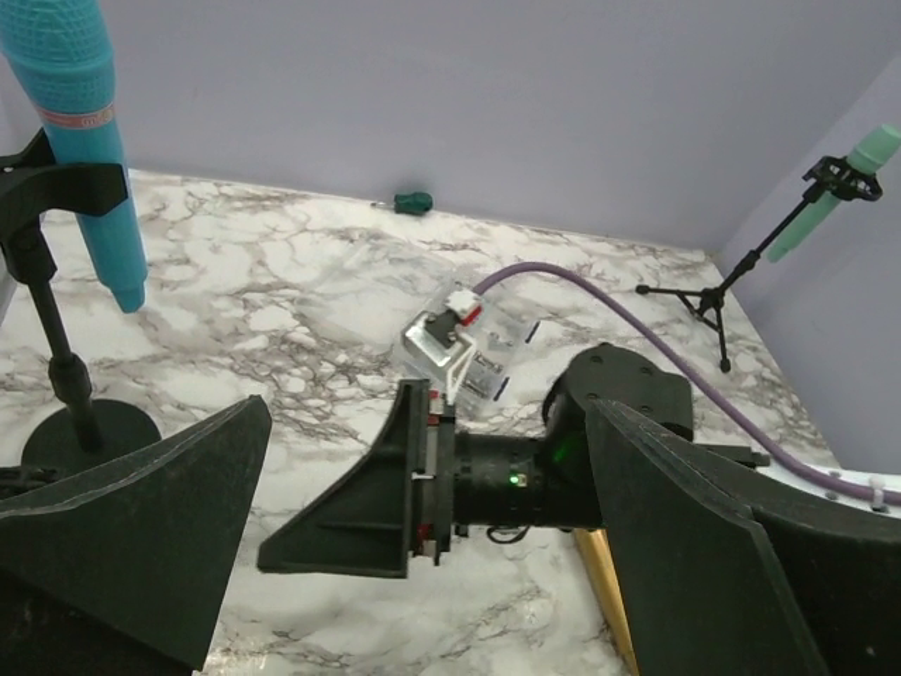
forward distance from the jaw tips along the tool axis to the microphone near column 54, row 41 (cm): 18
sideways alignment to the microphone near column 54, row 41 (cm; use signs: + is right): -17
